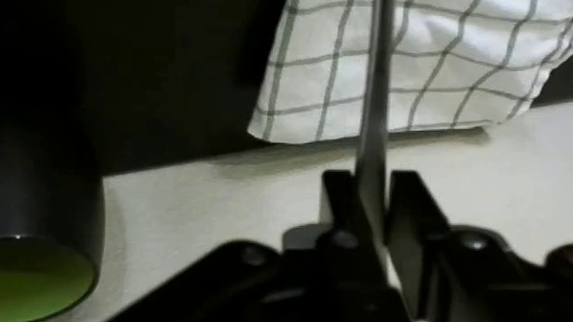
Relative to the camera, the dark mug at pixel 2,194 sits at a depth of 0.300 m.
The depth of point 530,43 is 0.426 m.
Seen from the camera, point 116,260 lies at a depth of 0.412 m.
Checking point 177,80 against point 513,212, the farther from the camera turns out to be point 513,212.
